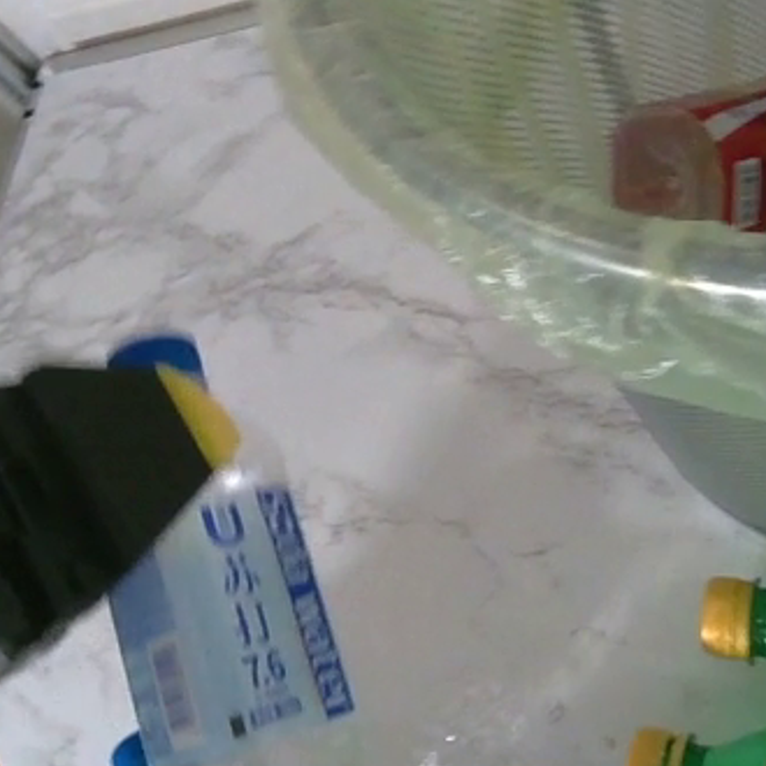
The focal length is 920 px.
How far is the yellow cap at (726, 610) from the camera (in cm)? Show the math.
Real size ~ 2.8 cm
Edges: (724, 656), (729, 580)
Size in the image = sqrt((729 - 724)**2 + (656 - 580)**2) = 76 px
Depth = focal length * real size / size in the image = 920 * 2.8 / 76 = 33.9 cm
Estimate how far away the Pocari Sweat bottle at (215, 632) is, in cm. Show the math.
Real size ~ 6.1 cm
Edges: (123, 661), (321, 600)
Size in the image = sqrt((321 - 123)**2 + (661 - 600)**2) = 207 px
Depth = focal length * real size / size in the image = 920 * 6.1 / 207 = 27.1 cm
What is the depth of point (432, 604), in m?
0.429
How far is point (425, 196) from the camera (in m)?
0.151
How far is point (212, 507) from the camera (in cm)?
27.3
